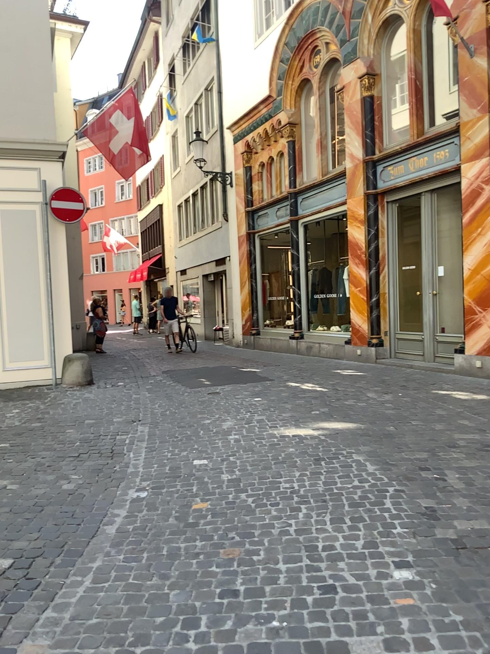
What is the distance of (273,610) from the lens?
225 cm

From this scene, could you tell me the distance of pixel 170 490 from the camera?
372 centimetres

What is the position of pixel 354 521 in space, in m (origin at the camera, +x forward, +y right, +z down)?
(3.06, 0.61, 1.11)

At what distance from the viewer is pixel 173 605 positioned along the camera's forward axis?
234 centimetres

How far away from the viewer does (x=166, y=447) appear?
4734 millimetres

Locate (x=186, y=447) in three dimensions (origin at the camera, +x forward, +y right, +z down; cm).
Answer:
(471, -52, 106)

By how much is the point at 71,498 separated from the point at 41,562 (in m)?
0.84

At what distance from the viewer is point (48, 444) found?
4926 mm

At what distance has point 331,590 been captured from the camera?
2.38m

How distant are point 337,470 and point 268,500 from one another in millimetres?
717

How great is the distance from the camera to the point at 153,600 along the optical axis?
2404mm

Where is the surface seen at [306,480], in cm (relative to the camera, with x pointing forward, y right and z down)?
(377, 42, 108)

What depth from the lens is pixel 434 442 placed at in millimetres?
4484

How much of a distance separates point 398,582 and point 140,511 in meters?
1.66

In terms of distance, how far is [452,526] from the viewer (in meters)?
2.95
